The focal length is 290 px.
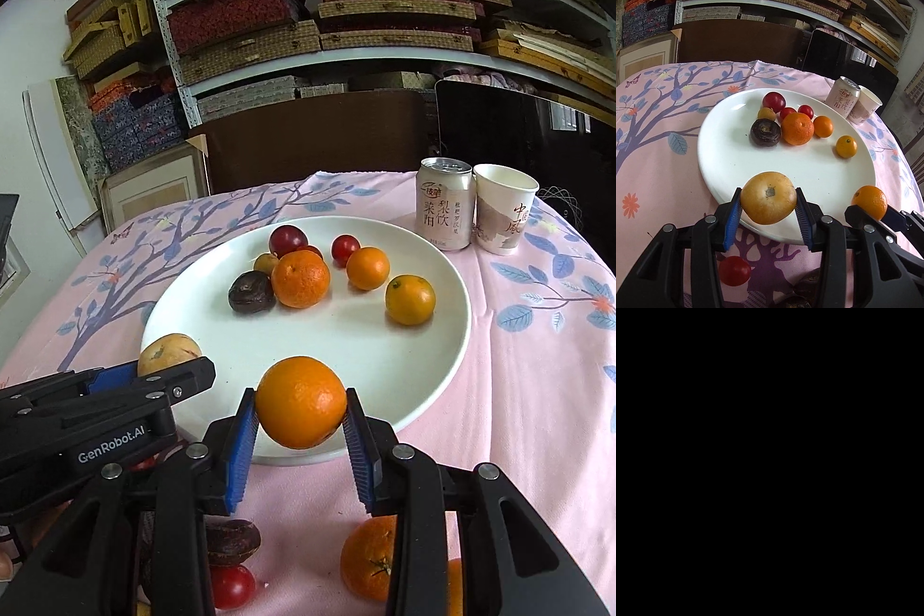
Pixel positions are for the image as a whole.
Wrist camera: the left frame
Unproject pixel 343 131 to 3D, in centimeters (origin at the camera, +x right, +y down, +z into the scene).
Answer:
(12.7, -62.1, 88.3)

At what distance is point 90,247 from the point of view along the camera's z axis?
3.799 ft

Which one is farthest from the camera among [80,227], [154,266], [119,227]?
[80,227]

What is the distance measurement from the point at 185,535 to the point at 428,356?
0.173m

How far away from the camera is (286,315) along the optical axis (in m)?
0.245

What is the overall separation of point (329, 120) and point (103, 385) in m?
1.032

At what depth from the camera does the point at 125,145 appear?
107.4 cm

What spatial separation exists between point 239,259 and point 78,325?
25.1cm

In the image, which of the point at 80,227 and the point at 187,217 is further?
the point at 80,227

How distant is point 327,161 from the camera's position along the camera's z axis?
3.164ft

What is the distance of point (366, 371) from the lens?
0.190 m

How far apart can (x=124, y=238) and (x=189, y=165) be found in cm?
66.0

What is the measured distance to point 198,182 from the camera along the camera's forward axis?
1023 millimetres

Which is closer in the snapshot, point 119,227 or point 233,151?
point 119,227

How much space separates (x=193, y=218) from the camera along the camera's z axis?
461mm

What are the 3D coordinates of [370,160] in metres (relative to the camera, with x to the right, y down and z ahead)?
(0.221, -0.529, 0.930)

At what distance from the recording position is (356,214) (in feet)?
1.212

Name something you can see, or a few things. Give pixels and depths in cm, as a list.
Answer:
- orange (301, 402): 9.5 cm
